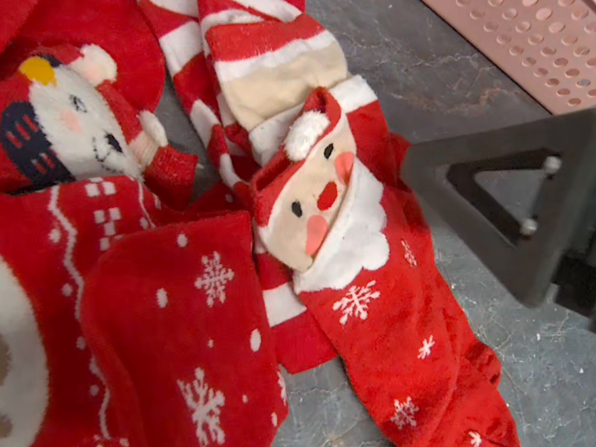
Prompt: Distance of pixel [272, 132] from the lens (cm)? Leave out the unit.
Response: 20.4

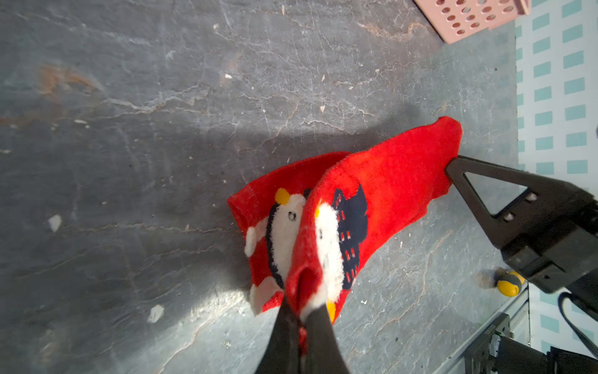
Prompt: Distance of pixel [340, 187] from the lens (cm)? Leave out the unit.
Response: 13.7

